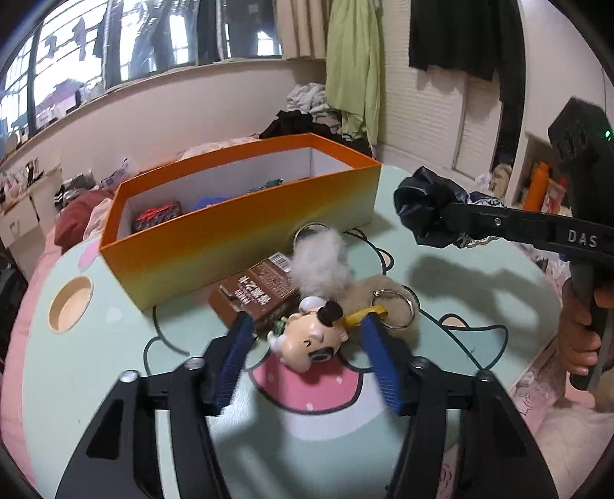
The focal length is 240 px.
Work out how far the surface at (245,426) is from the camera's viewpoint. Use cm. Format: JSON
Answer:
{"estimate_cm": 11.2}
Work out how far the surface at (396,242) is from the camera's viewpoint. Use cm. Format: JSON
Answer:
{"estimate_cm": 24.3}
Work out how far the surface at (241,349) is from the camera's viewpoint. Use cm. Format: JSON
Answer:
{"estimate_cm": 9.0}
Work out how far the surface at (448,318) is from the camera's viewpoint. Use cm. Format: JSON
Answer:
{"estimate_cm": 16.9}
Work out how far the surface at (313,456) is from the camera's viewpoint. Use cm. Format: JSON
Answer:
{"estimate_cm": 9.9}
